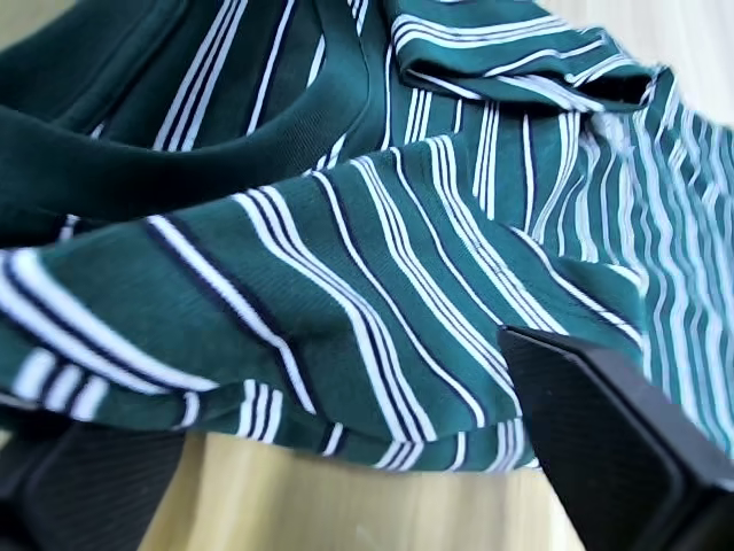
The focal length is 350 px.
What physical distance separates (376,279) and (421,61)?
11.7 cm

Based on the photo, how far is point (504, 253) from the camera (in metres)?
0.149

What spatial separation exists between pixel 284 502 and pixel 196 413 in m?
0.054

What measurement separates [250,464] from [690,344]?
21.5 cm

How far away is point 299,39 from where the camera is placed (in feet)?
0.481

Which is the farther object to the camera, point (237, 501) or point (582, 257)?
point (582, 257)

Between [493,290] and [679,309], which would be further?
[679,309]

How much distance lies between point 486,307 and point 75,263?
0.405 ft

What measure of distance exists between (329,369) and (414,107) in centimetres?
12.9

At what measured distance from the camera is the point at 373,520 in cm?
12.2

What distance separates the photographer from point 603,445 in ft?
0.201

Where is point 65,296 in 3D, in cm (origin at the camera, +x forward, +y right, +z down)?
(7.3, -6.3, 0.0)

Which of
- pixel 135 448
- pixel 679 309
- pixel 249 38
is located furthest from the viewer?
pixel 679 309

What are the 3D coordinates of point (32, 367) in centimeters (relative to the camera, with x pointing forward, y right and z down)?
(6.8, -6.6, 1.4)

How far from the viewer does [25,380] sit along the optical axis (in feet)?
0.226

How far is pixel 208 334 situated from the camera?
0.086 meters

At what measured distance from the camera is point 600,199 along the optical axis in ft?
0.619

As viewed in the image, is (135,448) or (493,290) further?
(493,290)

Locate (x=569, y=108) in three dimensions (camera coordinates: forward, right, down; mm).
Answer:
(189, 110, -102)

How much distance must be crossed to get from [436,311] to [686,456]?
0.078 m

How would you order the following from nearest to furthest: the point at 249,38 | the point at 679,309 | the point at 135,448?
the point at 135,448
the point at 249,38
the point at 679,309

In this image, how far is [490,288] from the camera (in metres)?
0.137

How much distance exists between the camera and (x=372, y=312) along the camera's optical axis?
4.20 inches
